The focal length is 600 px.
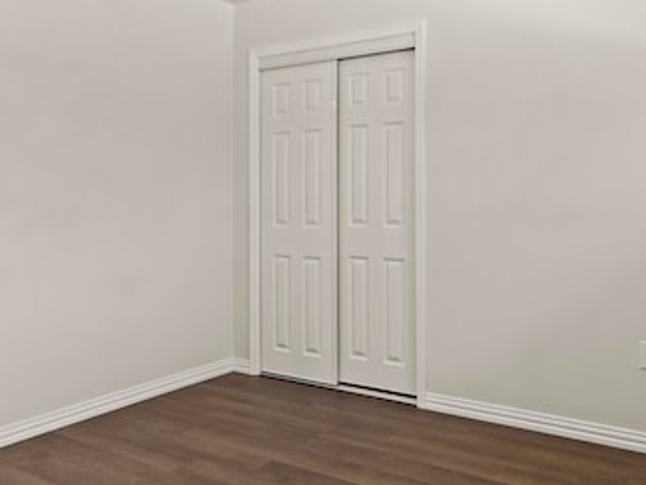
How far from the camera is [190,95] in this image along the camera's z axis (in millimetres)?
3870

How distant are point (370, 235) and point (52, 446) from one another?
73.2 inches

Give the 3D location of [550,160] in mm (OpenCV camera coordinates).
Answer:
(1116, -403, 2797)

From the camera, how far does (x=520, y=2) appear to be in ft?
9.30

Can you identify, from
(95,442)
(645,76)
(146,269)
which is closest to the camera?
(645,76)

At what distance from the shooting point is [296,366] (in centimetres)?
398

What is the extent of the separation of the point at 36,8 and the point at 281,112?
1.41 m

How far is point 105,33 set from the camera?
11.2 feet

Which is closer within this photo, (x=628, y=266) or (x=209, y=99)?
(x=628, y=266)

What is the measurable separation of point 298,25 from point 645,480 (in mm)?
3075

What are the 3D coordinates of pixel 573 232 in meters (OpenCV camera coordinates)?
(1.20, -0.05, 2.75)

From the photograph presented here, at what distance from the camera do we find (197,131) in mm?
3932

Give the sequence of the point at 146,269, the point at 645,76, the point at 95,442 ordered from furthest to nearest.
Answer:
the point at 146,269, the point at 95,442, the point at 645,76

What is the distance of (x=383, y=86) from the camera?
3.45 m

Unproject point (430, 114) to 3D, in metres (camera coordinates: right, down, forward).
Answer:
(0.60, -0.70, 3.20)

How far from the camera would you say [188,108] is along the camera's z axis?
3.87 meters

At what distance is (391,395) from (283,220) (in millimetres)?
1284

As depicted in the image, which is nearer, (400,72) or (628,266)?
(628,266)

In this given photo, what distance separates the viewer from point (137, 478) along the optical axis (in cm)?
272

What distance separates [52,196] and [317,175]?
4.67 feet

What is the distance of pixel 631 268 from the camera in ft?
8.52

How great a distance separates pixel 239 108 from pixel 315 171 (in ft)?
2.43
